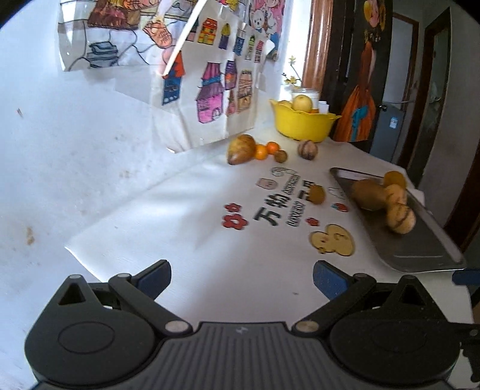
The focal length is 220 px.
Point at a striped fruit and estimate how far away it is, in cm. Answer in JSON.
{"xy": [307, 149], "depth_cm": 48.0}
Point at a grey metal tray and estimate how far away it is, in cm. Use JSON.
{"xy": [420, 252], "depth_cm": 24.5}
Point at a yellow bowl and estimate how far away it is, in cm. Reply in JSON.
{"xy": [303, 123], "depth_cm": 55.1}
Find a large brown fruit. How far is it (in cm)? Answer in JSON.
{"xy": [241, 145], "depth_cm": 39.5}
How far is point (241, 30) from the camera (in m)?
0.340
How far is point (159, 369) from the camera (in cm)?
4.0
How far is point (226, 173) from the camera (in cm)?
37.4
